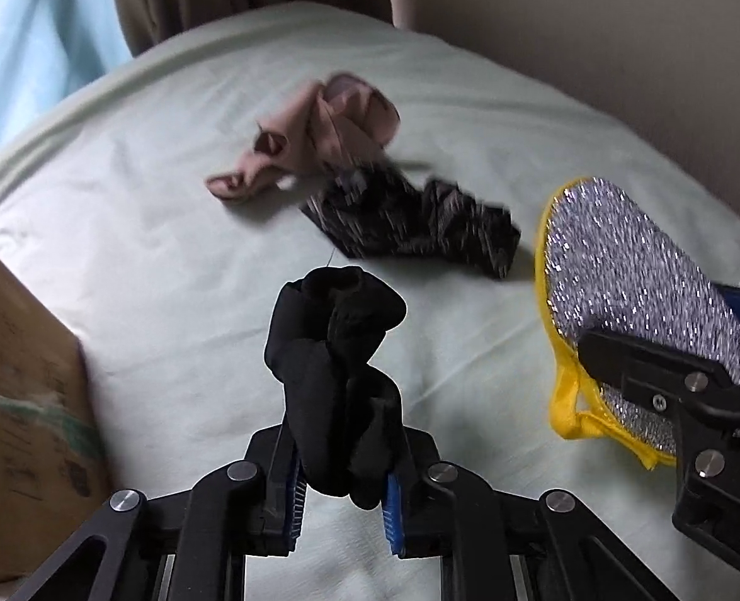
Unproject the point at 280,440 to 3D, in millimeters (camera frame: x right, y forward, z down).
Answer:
(-22, 92, 35)

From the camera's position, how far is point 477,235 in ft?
0.638

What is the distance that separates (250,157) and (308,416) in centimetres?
21.5

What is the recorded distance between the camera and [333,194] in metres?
0.194

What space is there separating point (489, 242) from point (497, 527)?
15.5 centimetres

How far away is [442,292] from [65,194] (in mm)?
395

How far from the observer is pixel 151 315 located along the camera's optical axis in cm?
21.1

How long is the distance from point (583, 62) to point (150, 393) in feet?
2.057

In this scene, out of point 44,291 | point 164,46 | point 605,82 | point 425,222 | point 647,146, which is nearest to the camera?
point 425,222

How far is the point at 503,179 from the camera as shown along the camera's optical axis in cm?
25.3

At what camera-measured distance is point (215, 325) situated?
0.670 feet

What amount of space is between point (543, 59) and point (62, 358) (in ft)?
2.229

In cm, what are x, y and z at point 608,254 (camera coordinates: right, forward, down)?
(7.7, 10.8, -1.5)

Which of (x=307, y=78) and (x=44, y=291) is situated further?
(x=307, y=78)

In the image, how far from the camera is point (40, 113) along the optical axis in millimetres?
567

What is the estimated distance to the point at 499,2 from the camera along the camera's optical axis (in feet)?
1.531

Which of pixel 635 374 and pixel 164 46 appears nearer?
pixel 635 374

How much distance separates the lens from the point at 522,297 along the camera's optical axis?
0.650 feet

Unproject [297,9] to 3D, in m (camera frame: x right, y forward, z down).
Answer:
(-0.110, 0.506, -0.484)

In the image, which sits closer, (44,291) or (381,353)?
(381,353)

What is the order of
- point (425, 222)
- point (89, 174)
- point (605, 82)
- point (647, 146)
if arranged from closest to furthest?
point (425, 222)
point (647, 146)
point (89, 174)
point (605, 82)

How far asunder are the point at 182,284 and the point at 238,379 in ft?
0.266

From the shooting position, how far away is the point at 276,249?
233 mm
